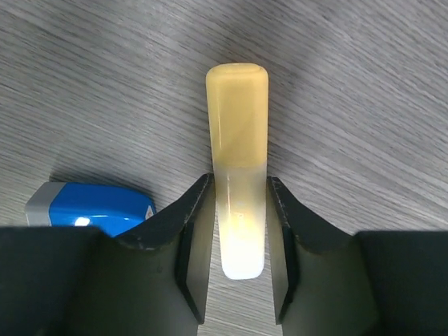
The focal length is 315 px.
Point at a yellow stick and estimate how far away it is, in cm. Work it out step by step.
Location: (238, 135)
Edges: (214, 171), (266, 171)
Size in the image = 266 - 214 = 52 px
Physical size ≈ 2.2 cm
Depth = focal length · physical size / size in the image = 315 · 2.2 / 52 = 13.3 cm
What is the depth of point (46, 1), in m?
0.116
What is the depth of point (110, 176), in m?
0.152
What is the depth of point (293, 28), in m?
0.125
